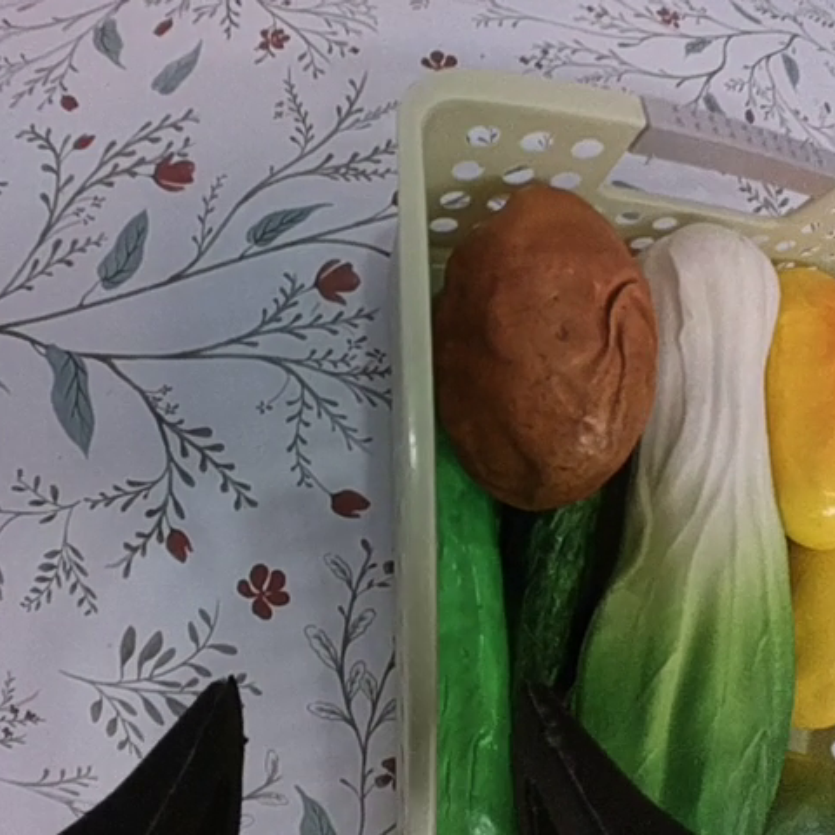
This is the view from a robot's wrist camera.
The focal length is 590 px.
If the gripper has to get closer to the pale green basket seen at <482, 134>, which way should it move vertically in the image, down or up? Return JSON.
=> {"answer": "up"}
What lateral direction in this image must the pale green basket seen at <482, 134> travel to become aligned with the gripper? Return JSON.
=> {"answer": "left"}
